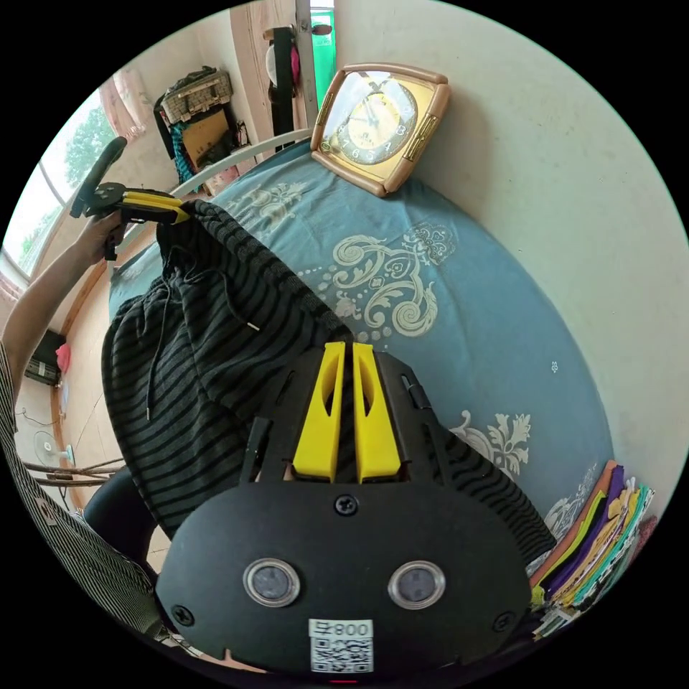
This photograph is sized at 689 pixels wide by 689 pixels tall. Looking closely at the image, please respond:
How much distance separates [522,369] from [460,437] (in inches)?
7.46

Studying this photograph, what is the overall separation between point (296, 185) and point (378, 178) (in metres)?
0.23

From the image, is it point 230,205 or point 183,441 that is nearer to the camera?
point 183,441

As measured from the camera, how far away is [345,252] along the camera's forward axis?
0.38m

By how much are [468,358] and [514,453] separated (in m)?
0.21

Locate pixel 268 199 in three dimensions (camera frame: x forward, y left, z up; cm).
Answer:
(43.7, 22.0, 41.2)

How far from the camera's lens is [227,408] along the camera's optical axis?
0.26 m

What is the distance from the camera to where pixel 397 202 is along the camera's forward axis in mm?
417

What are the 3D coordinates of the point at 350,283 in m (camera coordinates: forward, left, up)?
(0.360, -0.005, 0.124)

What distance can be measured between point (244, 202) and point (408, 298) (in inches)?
21.04

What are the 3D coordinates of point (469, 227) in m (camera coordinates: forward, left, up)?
(0.394, -0.304, 0.307)

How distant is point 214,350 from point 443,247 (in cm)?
49.0

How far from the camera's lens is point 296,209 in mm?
419

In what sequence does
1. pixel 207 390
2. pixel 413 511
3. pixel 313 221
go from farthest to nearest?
pixel 313 221 > pixel 207 390 > pixel 413 511

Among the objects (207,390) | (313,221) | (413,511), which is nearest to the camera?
(413,511)

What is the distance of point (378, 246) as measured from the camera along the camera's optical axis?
0.38m

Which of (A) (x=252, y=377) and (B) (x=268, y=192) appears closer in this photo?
(A) (x=252, y=377)

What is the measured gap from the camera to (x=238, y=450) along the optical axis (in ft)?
0.83

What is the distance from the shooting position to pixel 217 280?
0.32 m

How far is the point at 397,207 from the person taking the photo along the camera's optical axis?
0.41 meters

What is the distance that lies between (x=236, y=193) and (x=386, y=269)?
54.7 cm

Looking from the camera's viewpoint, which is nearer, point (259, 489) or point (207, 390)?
point (259, 489)

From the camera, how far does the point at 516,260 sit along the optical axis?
14.45 inches
